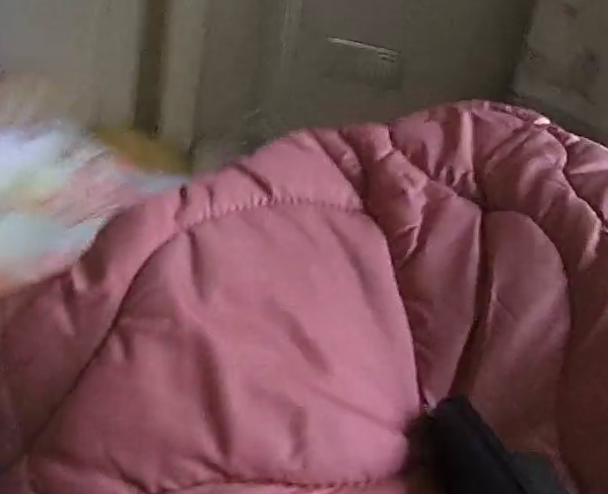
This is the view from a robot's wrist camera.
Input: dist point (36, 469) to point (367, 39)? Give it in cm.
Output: Approximately 112.0 cm
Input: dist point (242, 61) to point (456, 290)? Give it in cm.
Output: Approximately 101.5 cm
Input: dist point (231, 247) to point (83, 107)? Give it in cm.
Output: Approximately 102.5 cm
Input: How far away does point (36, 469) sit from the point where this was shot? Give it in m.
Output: Approximately 0.086 m
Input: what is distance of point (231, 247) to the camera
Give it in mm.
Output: Approximately 119 mm
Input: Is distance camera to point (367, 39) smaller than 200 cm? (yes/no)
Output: Yes
